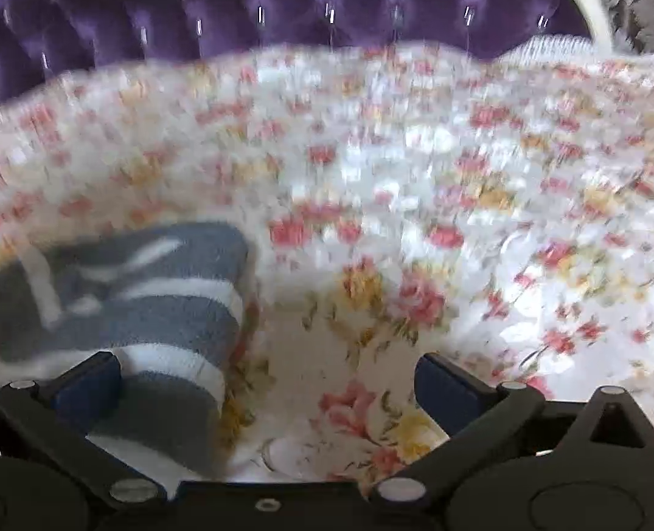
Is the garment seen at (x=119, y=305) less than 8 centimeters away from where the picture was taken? No.
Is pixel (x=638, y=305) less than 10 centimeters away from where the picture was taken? No.
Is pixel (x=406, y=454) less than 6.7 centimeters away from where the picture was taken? No.
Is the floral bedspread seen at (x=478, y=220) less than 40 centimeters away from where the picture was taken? Yes.
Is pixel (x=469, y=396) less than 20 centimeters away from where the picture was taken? Yes.
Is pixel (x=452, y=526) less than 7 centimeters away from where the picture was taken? Yes.
